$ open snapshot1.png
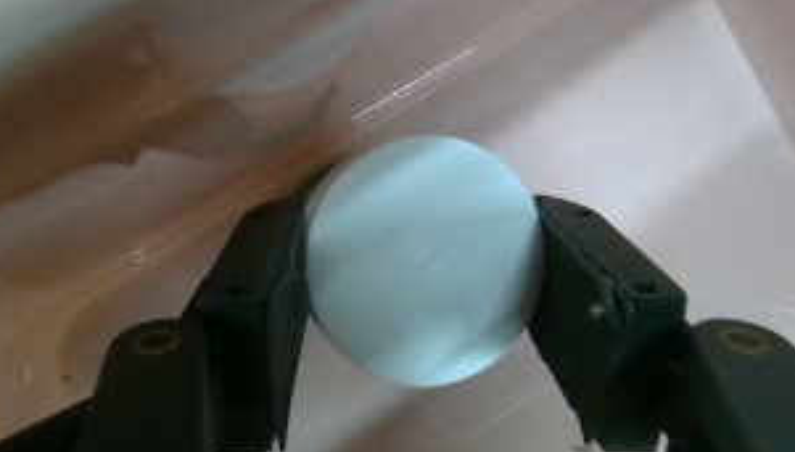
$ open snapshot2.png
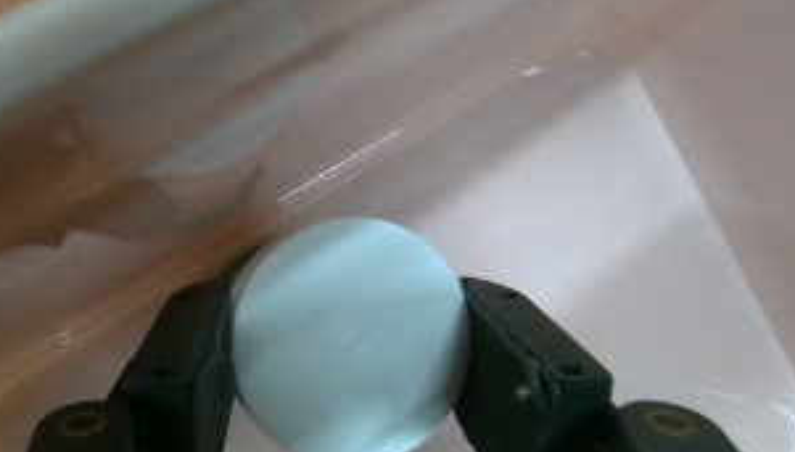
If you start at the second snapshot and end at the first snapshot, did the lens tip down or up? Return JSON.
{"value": "down"}
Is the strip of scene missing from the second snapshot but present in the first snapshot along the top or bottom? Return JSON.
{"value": "bottom"}
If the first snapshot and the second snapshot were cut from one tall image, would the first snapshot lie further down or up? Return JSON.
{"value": "down"}
